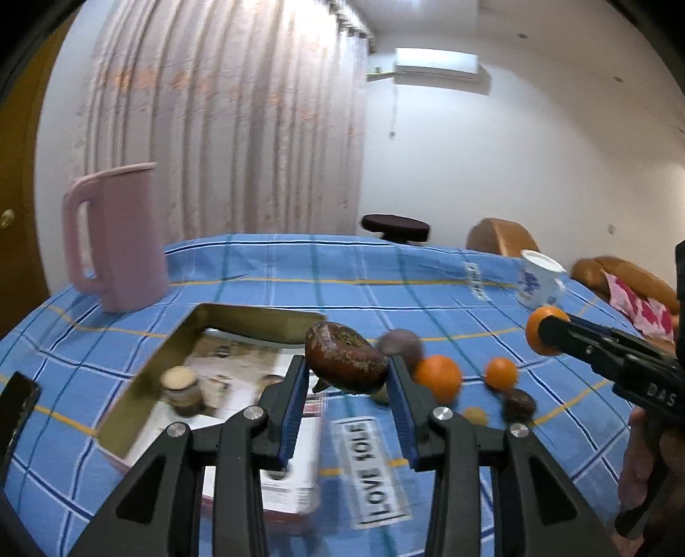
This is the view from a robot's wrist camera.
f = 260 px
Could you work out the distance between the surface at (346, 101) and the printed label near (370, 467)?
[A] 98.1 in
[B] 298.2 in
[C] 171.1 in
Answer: [A]
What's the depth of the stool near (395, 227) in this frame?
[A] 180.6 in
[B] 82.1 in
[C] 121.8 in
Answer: [B]
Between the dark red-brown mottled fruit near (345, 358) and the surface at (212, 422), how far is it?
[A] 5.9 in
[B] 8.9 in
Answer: [A]
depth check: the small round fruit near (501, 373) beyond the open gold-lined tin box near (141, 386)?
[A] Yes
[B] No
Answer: [A]
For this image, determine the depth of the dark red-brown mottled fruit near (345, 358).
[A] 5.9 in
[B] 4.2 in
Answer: [B]
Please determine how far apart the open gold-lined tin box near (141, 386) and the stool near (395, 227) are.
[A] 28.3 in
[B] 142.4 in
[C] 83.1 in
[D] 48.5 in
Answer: [C]
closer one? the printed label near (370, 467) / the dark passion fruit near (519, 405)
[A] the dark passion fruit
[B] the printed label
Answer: [B]
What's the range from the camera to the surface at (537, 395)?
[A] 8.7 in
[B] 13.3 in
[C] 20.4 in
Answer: [A]
